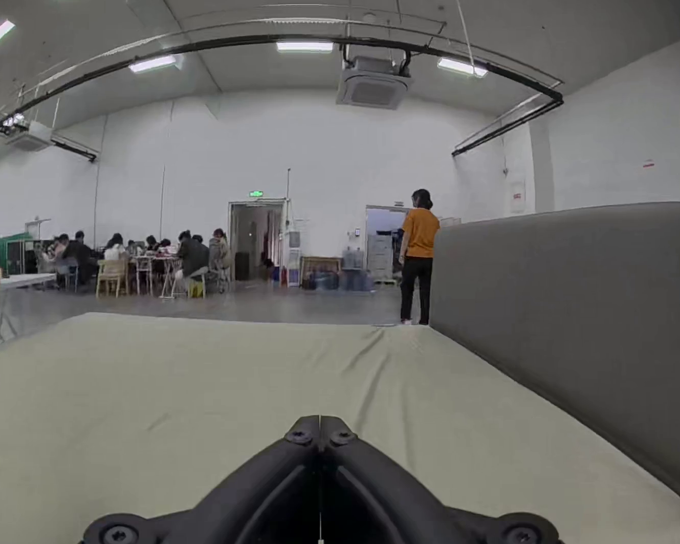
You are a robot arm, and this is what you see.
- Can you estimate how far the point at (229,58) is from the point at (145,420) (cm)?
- My estimate is 731 cm.
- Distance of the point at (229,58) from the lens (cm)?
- That's 516 cm.
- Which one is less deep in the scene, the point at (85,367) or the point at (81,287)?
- That would be the point at (85,367).
